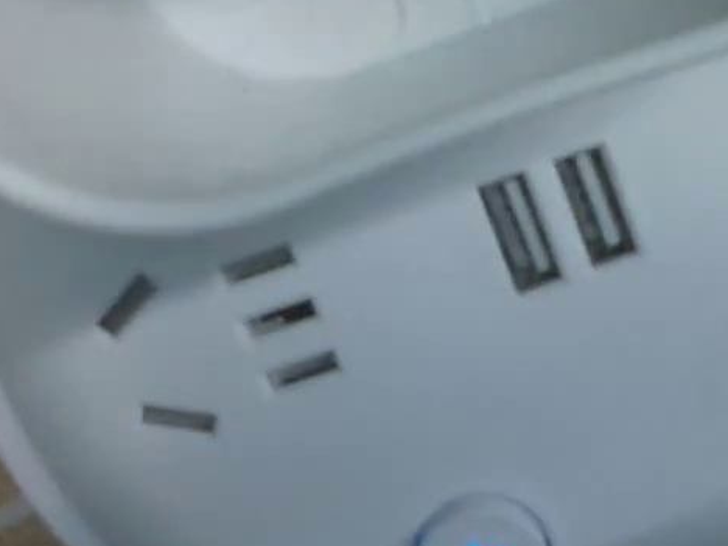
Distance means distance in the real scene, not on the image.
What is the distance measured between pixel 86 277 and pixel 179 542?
3.1 cm

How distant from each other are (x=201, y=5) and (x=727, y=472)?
7.5 centimetres

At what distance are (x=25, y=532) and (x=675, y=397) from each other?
0.293 ft

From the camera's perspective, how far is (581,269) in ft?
0.484

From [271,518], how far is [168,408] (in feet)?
0.054

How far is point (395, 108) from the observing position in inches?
5.30

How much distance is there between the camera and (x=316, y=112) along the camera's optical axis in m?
0.137

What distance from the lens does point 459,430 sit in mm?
153

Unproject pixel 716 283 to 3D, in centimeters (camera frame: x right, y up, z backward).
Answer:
(3.7, -0.1, -14.7)

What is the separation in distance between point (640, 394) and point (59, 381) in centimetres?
6.2

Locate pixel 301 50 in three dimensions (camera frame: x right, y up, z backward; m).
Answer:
(-0.006, 0.023, -0.145)

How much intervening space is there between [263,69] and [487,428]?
4.5cm

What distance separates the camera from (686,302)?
14.8 centimetres

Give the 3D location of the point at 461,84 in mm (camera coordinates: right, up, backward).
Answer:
(9, 18, -135)

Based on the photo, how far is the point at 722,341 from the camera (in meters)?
0.149

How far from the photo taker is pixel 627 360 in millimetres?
150

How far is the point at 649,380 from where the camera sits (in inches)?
5.91

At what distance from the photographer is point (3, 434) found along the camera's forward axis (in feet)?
0.524
